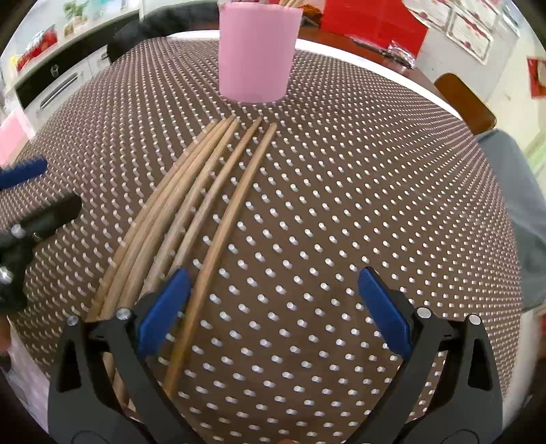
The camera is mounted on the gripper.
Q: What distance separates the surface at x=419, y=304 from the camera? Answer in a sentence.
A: The distance between the lens and the surface at x=419, y=304 is 0.117 m.
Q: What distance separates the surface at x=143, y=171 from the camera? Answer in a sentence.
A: The distance between the lens and the surface at x=143, y=171 is 0.149 m.
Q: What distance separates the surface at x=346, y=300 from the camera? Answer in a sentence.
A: The distance between the lens and the surface at x=346, y=300 is 0.118 m.
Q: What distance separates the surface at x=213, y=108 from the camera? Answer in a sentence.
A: The distance between the lens and the surface at x=213, y=108 is 0.198 m.
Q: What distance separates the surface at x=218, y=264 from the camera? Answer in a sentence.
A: The distance between the lens and the surface at x=218, y=264 is 0.121 m.
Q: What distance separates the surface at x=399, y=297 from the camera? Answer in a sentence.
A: The distance between the lens and the surface at x=399, y=297 is 0.077 m.
